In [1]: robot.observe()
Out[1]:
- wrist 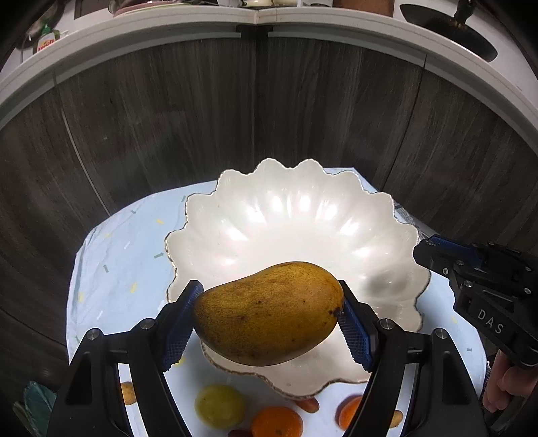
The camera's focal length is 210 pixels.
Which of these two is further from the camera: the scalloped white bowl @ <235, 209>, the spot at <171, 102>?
The farther one is the spot at <171, 102>.
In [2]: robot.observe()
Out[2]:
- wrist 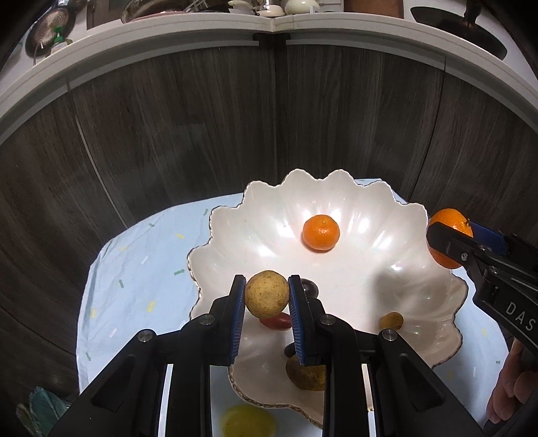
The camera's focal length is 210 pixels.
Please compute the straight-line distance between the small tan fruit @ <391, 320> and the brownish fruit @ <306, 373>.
Approximately 10.3 cm.
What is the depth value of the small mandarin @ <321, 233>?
The depth is 23.3 cm.
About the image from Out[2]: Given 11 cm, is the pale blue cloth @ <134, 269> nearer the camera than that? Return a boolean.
False
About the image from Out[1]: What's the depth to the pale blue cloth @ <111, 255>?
Estimated at 24.1 cm.
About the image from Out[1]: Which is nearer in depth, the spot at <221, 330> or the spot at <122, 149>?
The spot at <221, 330>.
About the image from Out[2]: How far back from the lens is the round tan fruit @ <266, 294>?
I'd say 10.1 cm.
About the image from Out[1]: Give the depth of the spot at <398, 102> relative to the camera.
That's 26.7 cm.
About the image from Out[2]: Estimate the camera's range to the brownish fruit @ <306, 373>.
Around 12.2 cm.
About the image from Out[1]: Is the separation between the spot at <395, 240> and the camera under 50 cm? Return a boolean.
True
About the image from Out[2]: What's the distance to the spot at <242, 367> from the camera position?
I'd estimate 12.4 cm.
